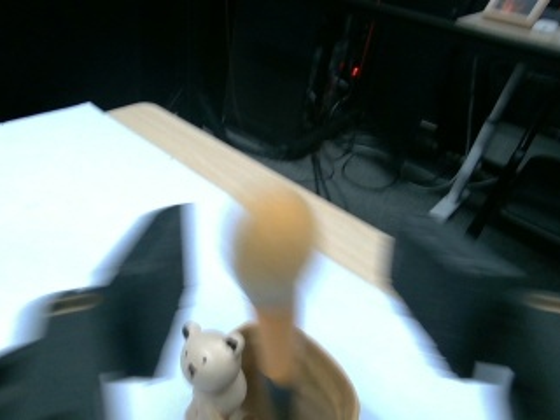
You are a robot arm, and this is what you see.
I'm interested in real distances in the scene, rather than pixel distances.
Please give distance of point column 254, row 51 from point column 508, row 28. 84.5 cm or so.
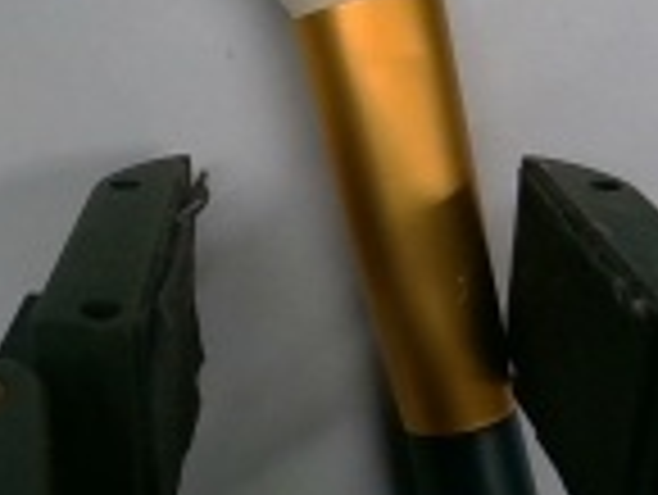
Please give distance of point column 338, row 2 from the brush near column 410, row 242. 2.5 cm or so.
